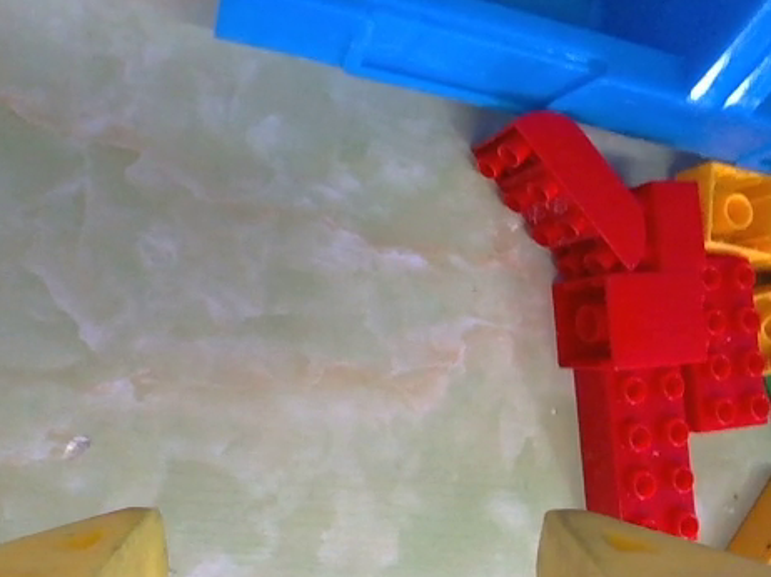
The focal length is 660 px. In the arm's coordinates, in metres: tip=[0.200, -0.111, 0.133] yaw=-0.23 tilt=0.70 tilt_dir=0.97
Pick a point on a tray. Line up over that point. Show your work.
Tray: pixel (478, 39)
Going straight down, the gripper lands at: (241, 437)
Gap right in the image ≈ 0.055 m
Gap up in the image ≈ 0.113 m
Image right, in the arm's axes = (cos(yaw), sin(yaw)) = (cos(-0.23), sin(-0.23)) = (0.974, -0.228)
Image up, in the arm's axes = (-sin(yaw), cos(yaw)) = (0.228, 0.974)
Move = gap right · image right + gap up · image up = 0.055 · (0.974, -0.228) + 0.113 · (0.228, 0.974) = (0.079, 0.098) m
Target = tip + move = (0.200, -0.111) + (0.079, 0.098) = (0.279, -0.013) m
Distance to move = √(0.079² + 0.098²) = 0.126 m
Already lined up (within 0.02 m)? 0.126 ≥ 0.02, so no
